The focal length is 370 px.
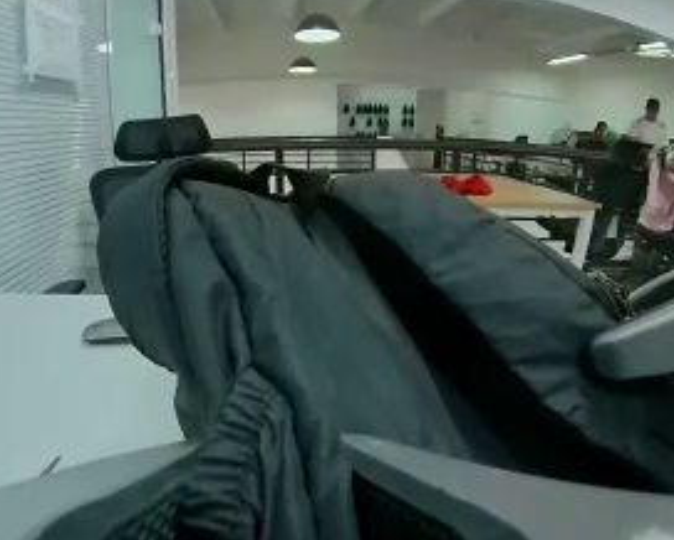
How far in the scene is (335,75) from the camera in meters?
4.13

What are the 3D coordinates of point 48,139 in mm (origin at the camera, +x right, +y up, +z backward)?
(-839, 391, -863)

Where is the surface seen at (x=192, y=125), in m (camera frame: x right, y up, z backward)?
(-0.510, 0.529, -1.223)

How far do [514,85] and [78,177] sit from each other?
206.43 inches

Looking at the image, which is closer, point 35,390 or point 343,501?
point 343,501

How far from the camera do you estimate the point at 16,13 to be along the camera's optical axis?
0.62 m

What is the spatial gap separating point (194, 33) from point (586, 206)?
417.2cm

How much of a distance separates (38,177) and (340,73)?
4.00 meters

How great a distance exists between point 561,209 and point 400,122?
3.17 meters

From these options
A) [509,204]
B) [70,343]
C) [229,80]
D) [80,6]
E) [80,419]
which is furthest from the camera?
[229,80]

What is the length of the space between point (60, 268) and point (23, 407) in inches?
31.67

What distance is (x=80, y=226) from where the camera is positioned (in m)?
1.08

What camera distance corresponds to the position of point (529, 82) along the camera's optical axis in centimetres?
460.1

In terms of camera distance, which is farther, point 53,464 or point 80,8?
point 80,8

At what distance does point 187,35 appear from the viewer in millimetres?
3654

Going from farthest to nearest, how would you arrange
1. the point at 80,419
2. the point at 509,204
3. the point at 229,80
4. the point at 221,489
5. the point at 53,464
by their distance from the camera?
the point at 229,80
the point at 509,204
the point at 80,419
the point at 53,464
the point at 221,489

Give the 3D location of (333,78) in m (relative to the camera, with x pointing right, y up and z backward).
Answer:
(0.013, 2.259, -4.135)

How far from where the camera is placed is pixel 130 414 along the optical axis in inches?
14.18

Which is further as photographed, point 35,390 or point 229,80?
point 229,80

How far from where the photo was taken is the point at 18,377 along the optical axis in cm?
37.9

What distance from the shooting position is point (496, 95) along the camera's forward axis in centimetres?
456.4

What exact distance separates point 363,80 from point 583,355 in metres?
4.63

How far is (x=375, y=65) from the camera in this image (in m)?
4.17
